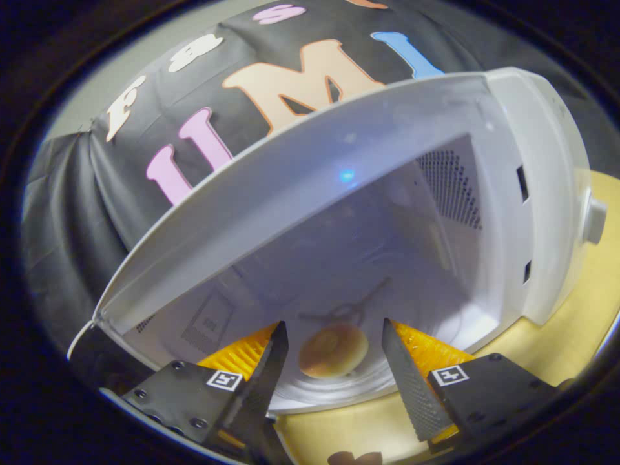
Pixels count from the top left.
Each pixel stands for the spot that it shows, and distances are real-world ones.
[request] Tell me the distance between the point at 404,347 and the point at 321,175. Round it.
[reply] roughly 11 cm
[request] At what distance from the camera does the point at 321,175 appear? Round it.
[reply] roughly 7 cm
[request] depth of the point at 456,166
Round it.
[reply] roughly 9 cm
[request] distance from camera to the point at 454,103? Round it.
[reply] roughly 6 cm
